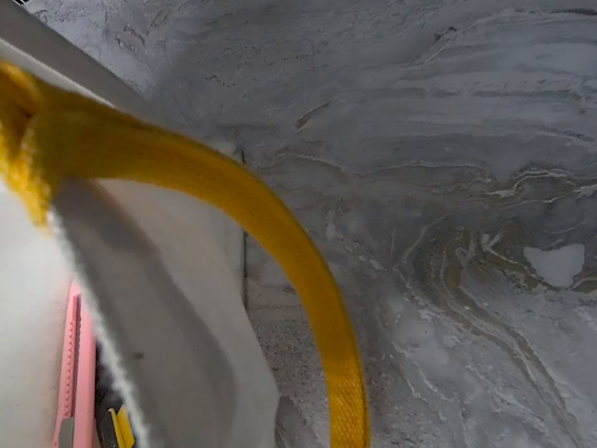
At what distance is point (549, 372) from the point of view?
0.212m

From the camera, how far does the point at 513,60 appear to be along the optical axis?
25.6 centimetres

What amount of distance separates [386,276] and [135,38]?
0.287 meters

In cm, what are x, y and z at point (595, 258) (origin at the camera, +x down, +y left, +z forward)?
(1.5, -12.2, 21.9)

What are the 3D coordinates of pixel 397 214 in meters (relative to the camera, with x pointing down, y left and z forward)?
(-0.004, -0.049, 0.255)

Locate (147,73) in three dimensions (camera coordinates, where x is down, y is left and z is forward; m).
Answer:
(-0.115, 0.126, 0.362)

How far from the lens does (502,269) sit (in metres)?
0.230

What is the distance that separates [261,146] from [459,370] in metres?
0.167

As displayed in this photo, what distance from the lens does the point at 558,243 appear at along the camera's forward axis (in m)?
0.225

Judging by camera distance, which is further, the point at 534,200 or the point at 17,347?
the point at 17,347

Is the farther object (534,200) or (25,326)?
(25,326)

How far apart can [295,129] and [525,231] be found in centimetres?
13.6

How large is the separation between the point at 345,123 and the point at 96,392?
0.750 feet

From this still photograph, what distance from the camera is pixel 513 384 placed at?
0.705 feet

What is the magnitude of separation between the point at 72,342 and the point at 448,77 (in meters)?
0.277

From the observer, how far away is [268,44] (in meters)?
0.322

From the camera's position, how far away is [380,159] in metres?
0.267

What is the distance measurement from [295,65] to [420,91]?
84mm

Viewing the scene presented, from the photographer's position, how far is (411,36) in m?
0.283

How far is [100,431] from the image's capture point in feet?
0.900
